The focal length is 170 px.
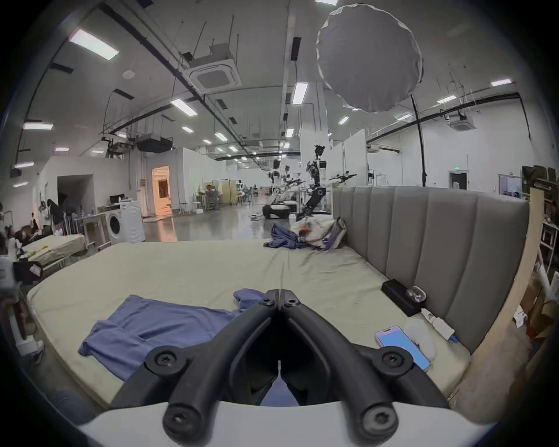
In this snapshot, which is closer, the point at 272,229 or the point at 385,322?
the point at 385,322

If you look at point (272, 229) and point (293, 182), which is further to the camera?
point (293, 182)

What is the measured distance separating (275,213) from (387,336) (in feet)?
13.304

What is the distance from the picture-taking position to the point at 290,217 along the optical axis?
390.5cm

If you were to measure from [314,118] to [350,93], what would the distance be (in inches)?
224.62

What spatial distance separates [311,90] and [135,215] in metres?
7.153

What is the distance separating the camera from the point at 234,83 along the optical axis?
2.710 m

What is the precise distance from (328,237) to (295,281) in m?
0.407

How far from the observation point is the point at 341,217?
3.191 feet

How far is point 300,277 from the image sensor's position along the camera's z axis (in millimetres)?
631

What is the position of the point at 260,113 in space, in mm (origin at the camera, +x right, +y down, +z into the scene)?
(-880, -5106, 6591)

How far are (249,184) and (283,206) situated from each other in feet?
11.725

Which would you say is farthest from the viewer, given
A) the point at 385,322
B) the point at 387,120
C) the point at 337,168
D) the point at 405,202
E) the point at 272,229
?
the point at 387,120

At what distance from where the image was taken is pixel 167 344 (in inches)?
10.99

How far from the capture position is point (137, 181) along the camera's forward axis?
5.455 metres

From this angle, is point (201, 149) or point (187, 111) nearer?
point (187, 111)

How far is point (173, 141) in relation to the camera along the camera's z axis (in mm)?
6124

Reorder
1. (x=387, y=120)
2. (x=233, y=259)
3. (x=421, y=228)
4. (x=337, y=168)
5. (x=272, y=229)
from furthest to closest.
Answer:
(x=387, y=120) > (x=337, y=168) > (x=272, y=229) > (x=233, y=259) > (x=421, y=228)

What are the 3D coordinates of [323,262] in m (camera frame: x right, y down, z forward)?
(0.206, 0.182, 0.743)

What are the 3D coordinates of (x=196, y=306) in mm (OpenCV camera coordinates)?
(-267, 265, 451)

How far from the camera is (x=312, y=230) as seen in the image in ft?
3.286

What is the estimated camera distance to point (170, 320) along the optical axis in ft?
1.193

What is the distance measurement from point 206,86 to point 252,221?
3.544 meters
